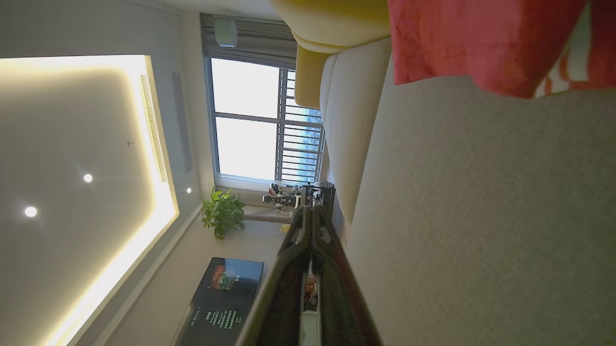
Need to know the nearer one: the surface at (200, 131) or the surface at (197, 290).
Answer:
The surface at (197, 290) is in front.
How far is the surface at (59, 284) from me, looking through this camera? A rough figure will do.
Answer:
Looks like 7 ft.
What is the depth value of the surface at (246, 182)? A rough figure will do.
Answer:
It's 15 ft away.
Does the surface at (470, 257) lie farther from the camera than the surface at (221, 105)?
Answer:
No.
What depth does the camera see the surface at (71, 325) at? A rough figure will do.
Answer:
The surface at (71, 325) sits about 7 ft away.
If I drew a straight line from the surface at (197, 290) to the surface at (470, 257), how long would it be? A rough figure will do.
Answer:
About 11 ft, straight-line.
